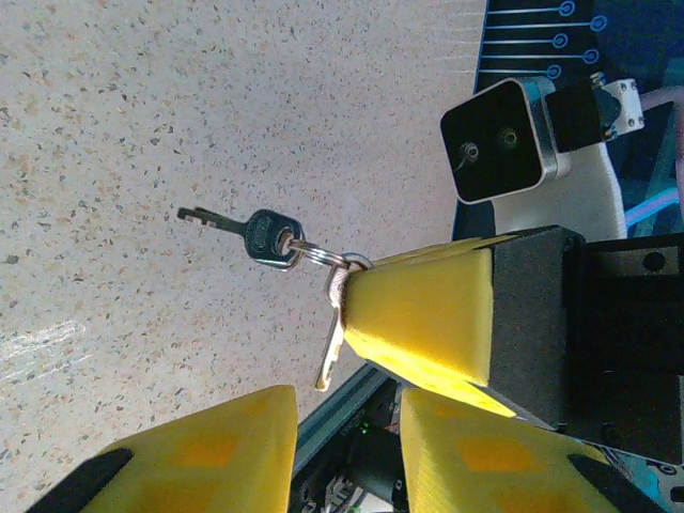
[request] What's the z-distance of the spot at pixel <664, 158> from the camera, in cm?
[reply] Approximately 49.7 cm.
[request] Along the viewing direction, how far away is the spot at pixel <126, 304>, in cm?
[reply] 18.5 cm from the camera.
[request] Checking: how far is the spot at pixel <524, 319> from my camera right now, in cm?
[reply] It's about 11.3 cm away.
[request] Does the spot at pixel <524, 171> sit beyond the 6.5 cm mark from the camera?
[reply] Yes.
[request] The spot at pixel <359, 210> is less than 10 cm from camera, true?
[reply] No.
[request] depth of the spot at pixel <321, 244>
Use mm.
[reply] Roughly 313 mm from the viewpoint.
